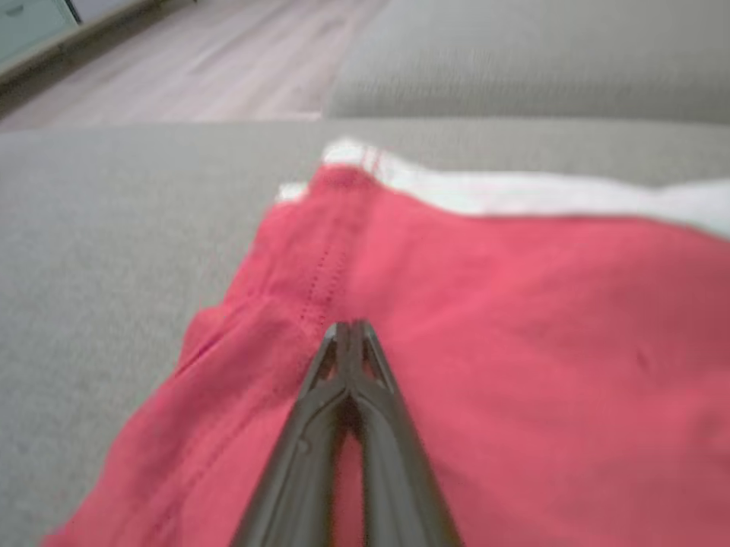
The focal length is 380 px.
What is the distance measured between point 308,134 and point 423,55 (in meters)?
0.218

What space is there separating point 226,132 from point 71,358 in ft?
0.588

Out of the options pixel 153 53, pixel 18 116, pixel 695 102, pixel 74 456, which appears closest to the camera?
pixel 74 456

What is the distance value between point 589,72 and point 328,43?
1401mm

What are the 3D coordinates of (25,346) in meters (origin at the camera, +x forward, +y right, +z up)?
(0.138, -0.135, -0.029)

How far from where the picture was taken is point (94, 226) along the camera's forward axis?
0.191m

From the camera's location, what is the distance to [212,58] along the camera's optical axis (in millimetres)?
1585

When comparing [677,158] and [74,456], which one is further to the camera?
[677,158]

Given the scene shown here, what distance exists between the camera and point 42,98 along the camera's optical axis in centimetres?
159.8

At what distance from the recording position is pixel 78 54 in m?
2.011

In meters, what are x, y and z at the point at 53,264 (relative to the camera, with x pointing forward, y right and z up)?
(0.172, -0.151, 0.005)

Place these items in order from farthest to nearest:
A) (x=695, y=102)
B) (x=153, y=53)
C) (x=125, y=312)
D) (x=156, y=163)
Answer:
(x=153, y=53) > (x=695, y=102) > (x=156, y=163) > (x=125, y=312)

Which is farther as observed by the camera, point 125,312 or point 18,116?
point 18,116

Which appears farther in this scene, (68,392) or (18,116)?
(18,116)

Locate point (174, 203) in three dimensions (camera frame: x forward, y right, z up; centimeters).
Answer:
(19.8, -10.1, 3.7)

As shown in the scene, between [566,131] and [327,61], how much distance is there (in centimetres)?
135.5

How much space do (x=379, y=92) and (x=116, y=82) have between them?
1.704m

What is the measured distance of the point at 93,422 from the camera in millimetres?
112

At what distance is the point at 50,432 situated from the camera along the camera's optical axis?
4.40 inches

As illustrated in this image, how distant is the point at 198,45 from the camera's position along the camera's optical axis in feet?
5.688

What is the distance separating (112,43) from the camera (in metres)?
2.039

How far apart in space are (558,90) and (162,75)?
5.482 ft

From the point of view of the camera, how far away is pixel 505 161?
0.635 ft
